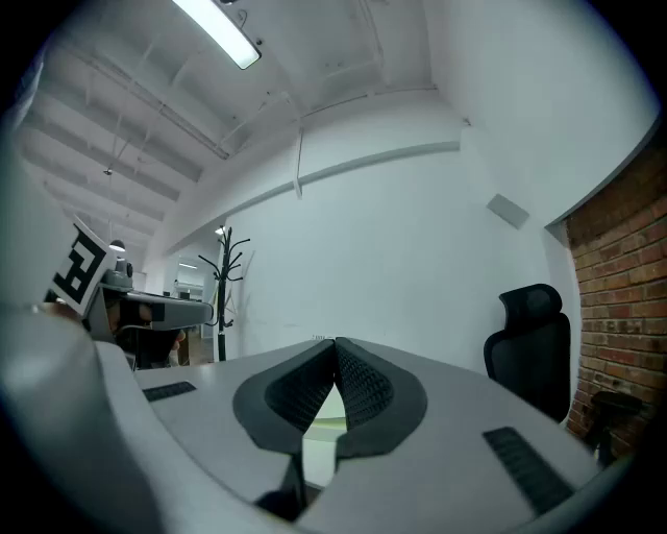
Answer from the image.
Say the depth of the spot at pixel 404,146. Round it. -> approximately 90 cm
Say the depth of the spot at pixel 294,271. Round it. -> approximately 106 cm
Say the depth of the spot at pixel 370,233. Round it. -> approximately 92 cm
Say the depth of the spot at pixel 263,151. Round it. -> approximately 159 cm
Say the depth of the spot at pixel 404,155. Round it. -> approximately 95 cm
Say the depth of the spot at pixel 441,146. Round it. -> approximately 83 cm
